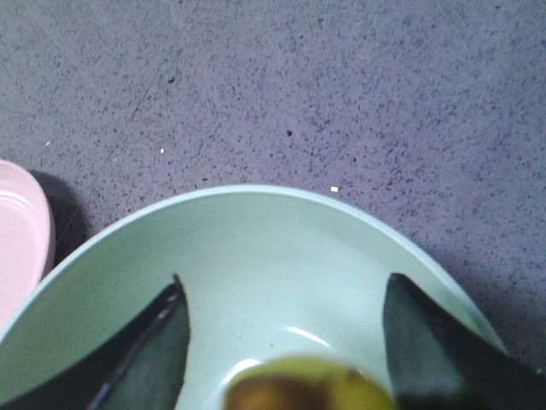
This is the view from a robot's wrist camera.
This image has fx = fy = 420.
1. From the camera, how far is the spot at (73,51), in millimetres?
432 millimetres
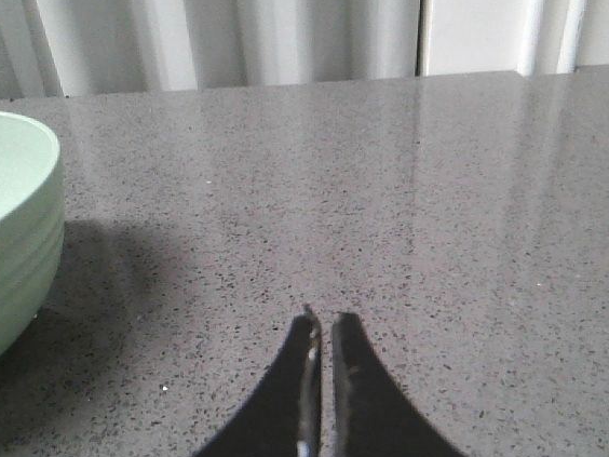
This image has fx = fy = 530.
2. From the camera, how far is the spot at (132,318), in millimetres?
301 millimetres
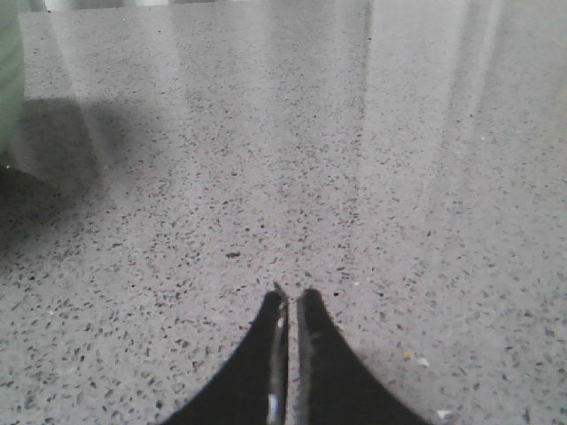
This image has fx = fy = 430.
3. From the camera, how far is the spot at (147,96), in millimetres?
340 millimetres
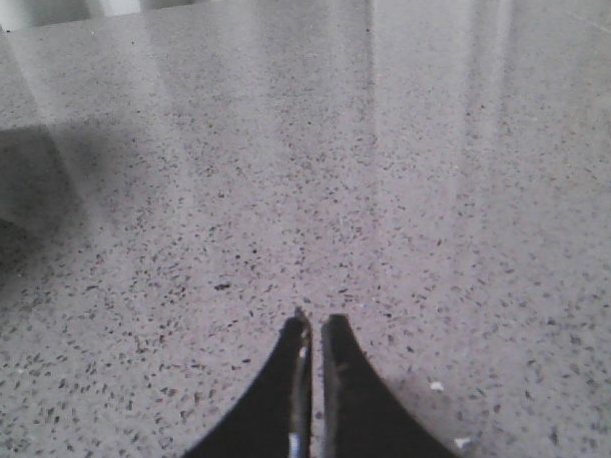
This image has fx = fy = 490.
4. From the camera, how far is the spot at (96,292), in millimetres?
200 millimetres
